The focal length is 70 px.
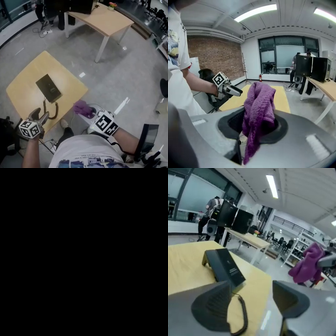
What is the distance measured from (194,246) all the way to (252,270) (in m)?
0.41

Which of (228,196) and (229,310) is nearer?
(229,310)

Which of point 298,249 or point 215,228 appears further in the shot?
point 298,249

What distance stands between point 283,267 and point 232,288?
9.107 ft

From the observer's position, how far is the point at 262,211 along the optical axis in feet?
14.23

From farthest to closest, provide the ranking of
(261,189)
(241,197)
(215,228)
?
(241,197) → (261,189) → (215,228)

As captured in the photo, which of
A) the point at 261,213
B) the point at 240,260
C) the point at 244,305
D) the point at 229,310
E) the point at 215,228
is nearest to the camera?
the point at 229,310

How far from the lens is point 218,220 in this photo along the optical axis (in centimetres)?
96.9

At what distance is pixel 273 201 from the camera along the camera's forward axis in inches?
115.86

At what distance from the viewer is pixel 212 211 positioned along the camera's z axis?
4.499ft

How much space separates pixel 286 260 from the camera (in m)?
2.92

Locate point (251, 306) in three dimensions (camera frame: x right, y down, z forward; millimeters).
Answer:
(-2, 192, 201)

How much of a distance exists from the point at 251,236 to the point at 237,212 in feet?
2.01

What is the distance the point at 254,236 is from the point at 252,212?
2067mm

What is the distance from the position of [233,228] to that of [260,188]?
2579 mm

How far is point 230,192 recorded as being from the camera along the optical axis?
7.652ft

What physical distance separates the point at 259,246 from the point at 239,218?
71.4cm

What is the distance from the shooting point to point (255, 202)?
3.54 m

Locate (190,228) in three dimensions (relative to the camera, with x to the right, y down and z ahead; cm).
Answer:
(-201.4, -76.5, 165.5)

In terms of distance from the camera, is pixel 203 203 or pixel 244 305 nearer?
pixel 244 305

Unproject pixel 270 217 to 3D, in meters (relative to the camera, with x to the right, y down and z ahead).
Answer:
(1.379, -2.568, 4.609)

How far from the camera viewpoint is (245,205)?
10.095 ft

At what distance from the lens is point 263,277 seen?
39.0 cm
